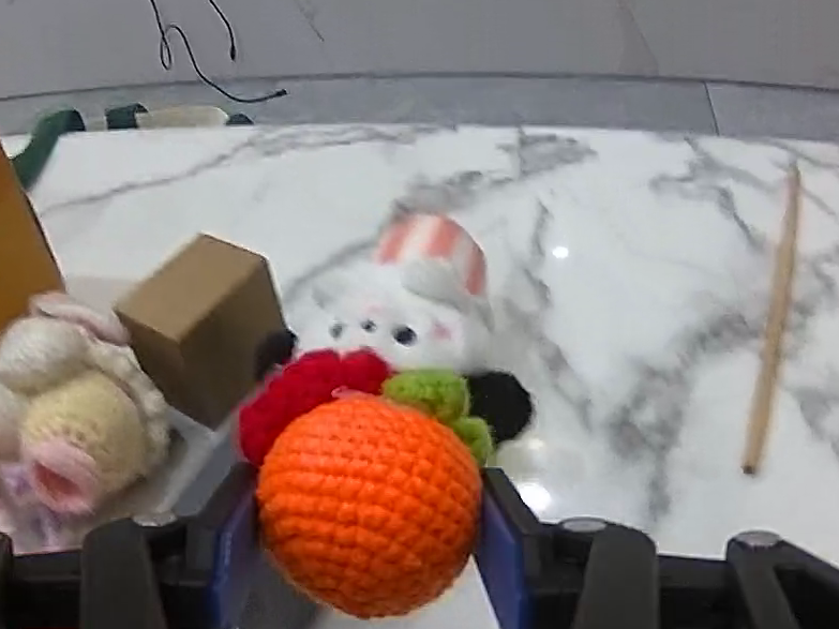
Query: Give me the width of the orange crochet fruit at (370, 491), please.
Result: 3.5 cm
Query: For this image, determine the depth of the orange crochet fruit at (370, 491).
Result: 11.7 cm
